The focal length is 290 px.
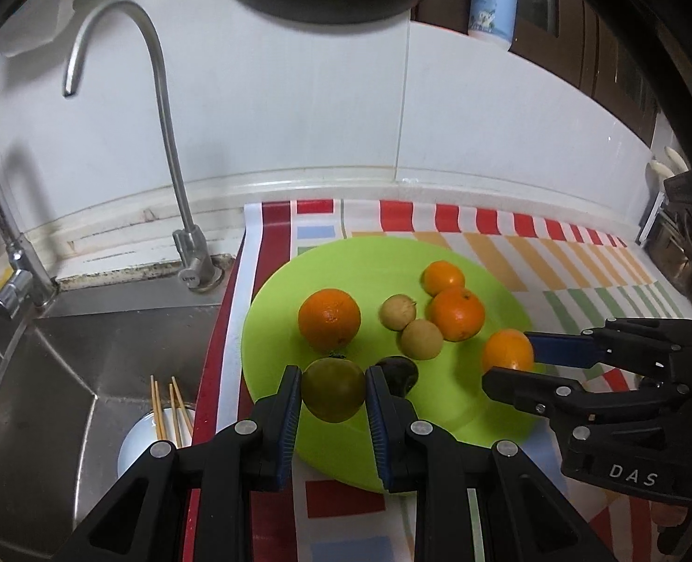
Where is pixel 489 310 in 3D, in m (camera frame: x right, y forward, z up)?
(0.120, 0.217, -0.023)

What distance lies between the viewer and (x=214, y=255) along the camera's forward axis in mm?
283

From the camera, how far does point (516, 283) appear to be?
26.7 centimetres

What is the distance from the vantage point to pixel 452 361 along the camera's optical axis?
0.186 metres

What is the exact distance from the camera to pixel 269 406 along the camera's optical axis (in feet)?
0.282

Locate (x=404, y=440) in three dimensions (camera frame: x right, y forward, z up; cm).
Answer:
(1.7, 6.9, -4.3)

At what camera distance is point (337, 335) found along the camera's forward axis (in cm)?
17.2

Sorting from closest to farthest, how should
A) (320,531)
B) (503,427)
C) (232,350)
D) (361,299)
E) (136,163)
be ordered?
(320,531) < (503,427) < (232,350) < (361,299) < (136,163)

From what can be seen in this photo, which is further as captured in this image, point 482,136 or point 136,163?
point 482,136

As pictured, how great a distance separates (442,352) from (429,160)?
9.47 inches

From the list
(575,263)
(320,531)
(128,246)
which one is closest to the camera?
(320,531)

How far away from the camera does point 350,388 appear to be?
10.5 centimetres

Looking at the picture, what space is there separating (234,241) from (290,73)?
19.4 centimetres

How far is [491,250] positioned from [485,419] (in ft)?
0.738

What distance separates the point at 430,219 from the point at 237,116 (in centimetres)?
25.4

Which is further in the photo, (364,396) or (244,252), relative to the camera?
(244,252)

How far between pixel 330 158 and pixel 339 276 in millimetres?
152

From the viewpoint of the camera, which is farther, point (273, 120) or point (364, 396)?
point (273, 120)

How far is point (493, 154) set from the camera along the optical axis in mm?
320

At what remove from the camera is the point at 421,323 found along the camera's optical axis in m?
0.182

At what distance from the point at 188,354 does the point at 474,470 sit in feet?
0.735

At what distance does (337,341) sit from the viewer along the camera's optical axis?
17.4cm

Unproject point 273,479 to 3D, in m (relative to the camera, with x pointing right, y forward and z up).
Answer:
(-0.018, 0.059, -0.050)
